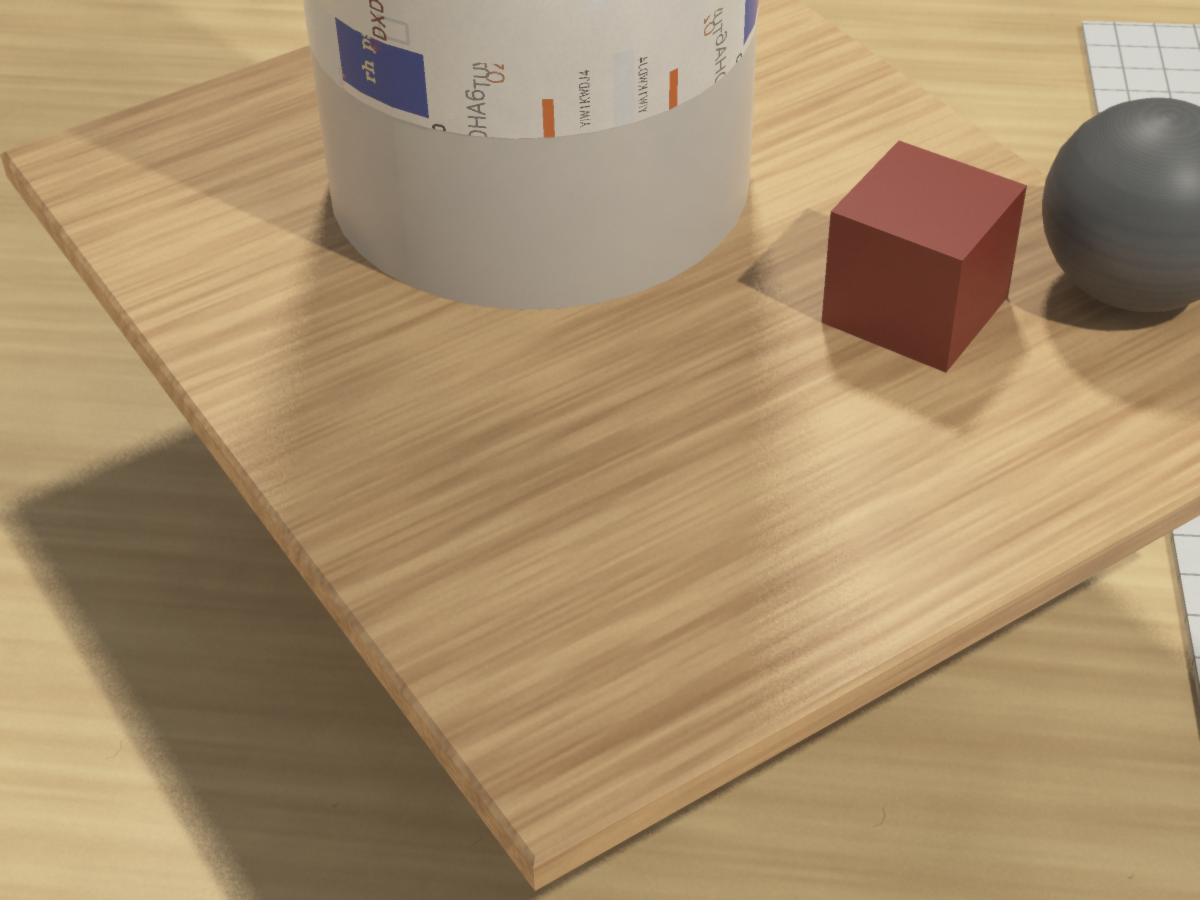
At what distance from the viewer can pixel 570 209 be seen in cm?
35.8

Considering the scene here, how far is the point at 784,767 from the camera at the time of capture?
0.381 meters

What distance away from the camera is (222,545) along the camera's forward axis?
427 mm

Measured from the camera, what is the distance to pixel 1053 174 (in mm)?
358

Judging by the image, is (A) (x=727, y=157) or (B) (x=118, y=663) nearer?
(A) (x=727, y=157)

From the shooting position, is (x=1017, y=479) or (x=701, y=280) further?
(x=701, y=280)

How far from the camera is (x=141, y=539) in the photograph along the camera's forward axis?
429 millimetres

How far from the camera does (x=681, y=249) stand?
377mm

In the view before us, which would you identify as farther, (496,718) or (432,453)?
(432,453)

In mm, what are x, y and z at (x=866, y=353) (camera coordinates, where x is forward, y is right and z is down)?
(363, 50, -18)

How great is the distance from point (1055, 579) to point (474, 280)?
0.124m

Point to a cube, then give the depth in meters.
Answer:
(921, 254), 0.344 meters

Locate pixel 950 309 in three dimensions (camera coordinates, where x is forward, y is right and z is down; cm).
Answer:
(34.8, 6.3, -2.5)

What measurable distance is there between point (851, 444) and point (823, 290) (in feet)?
0.142

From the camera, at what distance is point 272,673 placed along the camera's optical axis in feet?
1.314

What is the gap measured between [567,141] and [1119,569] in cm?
16.0

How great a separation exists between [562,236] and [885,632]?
100 mm

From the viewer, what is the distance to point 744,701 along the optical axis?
304 mm
